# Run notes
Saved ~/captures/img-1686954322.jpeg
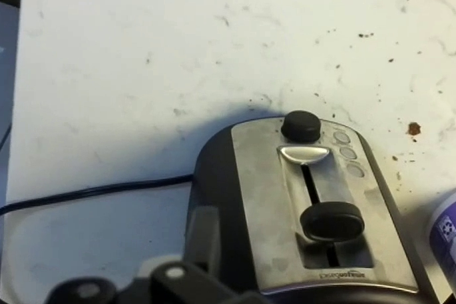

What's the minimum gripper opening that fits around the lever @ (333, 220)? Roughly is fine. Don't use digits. two centimetres
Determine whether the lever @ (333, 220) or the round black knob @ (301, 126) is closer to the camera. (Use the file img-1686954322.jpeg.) the lever
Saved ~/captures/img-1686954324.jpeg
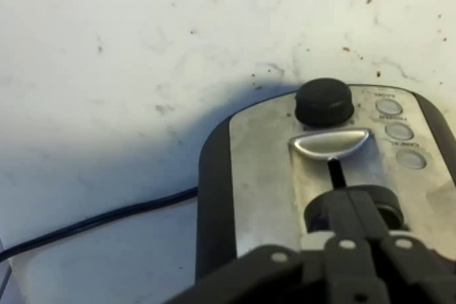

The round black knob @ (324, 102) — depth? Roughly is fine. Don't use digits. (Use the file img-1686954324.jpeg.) twenty-three centimetres
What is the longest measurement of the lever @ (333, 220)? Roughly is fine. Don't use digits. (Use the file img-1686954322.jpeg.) four centimetres
